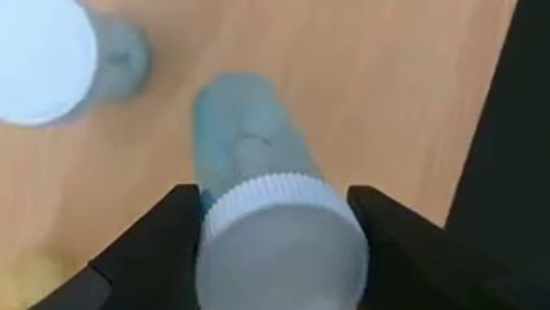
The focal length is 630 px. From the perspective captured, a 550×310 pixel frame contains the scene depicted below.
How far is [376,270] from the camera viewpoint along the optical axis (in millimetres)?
93

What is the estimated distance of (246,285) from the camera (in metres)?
0.092

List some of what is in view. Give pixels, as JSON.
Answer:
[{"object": "blue-teal medicine bottle", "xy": [239, 132]}]

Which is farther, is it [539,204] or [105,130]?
[539,204]

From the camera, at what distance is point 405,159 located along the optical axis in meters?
0.170

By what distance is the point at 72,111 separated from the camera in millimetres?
112

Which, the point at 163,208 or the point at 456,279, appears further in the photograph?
the point at 163,208

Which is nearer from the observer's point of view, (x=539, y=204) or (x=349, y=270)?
(x=349, y=270)

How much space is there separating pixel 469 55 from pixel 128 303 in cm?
12.8

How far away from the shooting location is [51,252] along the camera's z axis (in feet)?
0.551

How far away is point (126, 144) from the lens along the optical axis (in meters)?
0.165

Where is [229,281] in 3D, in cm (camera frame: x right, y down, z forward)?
(-0.7, 1.8, 9.1)

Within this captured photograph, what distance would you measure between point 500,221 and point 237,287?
0.148m

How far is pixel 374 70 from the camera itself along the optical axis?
16.7cm

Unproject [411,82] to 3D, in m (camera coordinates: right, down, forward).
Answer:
(0.035, -0.019, 0.167)

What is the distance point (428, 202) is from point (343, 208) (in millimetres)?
85

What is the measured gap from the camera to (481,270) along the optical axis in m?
0.077
